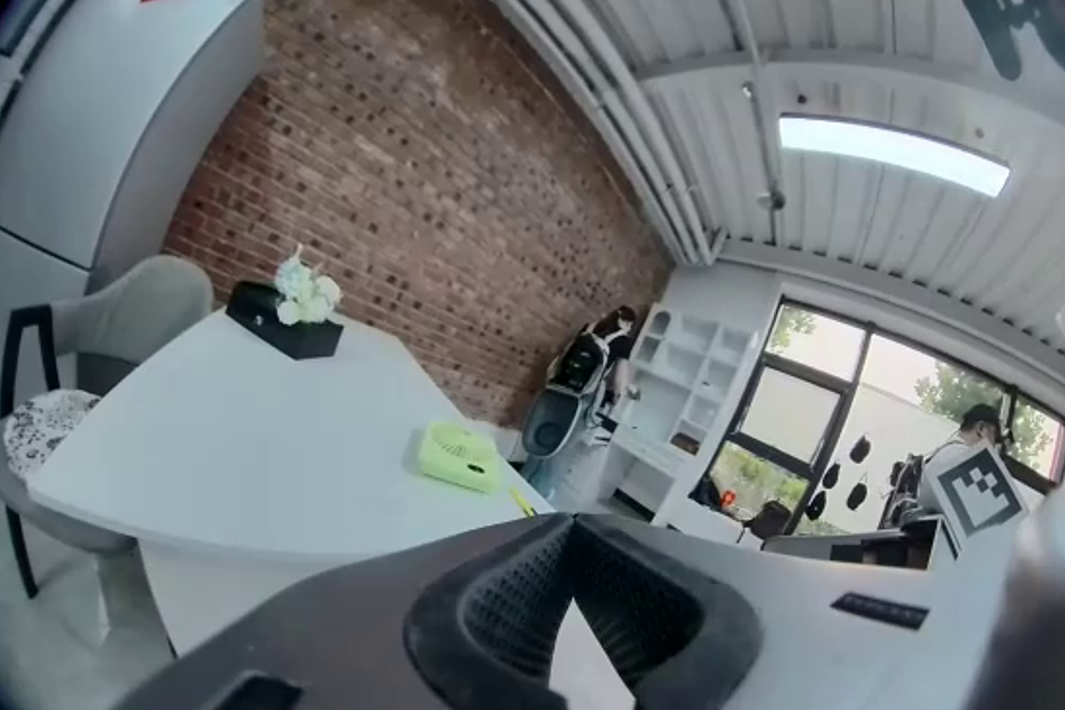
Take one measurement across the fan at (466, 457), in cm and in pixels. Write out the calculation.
Actual size ~ 12.4 cm
Edge pixels: (422, 443), (500, 468)
Apparent size = sqrt((500 - 422)**2 + (468 - 443)**2) = 82 px
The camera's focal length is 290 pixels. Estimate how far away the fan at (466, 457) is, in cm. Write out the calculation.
Depth = focal length * actual size / apparent size = 290 * 12.4 / 82 = 43.9 cm
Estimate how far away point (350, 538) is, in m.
0.211
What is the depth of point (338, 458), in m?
0.302
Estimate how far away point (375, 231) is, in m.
1.100
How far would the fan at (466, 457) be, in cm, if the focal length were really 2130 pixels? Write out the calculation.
Depth = focal length * actual size / apparent size = 2130 * 12.4 / 82 = 322.1 cm
